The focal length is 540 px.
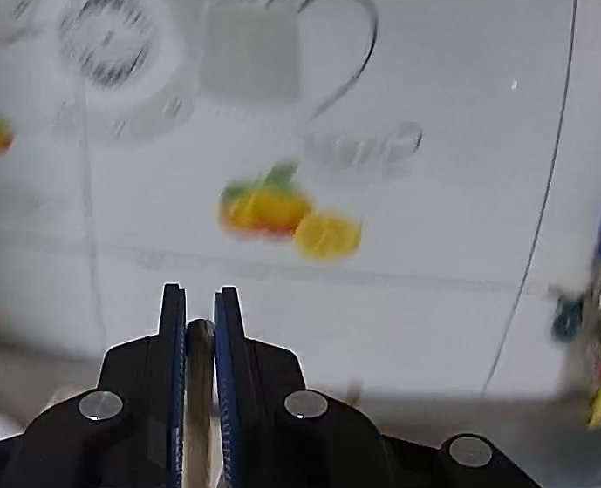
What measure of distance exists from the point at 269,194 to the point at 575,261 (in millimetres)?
241

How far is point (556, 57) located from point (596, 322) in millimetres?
190

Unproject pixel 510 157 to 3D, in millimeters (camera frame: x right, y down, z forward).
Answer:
(145, -54, 343)

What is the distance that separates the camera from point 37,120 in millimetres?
346

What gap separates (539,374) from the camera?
430mm

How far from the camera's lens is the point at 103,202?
0.374m

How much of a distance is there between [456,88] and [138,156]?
219mm

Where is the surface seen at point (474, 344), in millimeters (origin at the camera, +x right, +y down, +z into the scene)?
(142, 83, 417)

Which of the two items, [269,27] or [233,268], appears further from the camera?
[233,268]

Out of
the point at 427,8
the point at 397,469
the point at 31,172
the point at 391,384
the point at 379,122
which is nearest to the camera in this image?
the point at 397,469

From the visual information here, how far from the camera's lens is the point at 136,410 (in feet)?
0.268

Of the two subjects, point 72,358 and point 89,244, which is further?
point 72,358

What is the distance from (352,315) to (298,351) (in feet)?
0.179

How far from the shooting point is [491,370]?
42.8 cm

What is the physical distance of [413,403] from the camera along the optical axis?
43.8 centimetres

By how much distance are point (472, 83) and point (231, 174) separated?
6.76 inches

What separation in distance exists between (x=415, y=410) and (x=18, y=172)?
1.231 feet

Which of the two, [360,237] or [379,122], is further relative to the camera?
[360,237]

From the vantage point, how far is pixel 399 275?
0.389 meters

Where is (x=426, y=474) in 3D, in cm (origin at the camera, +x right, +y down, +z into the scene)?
(2.0, 3.5, 7.6)

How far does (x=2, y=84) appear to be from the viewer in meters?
0.333

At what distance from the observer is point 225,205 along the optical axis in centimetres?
37.0

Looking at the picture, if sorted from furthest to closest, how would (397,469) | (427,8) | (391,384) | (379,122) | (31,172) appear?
(391,384) > (31,172) > (379,122) > (427,8) > (397,469)
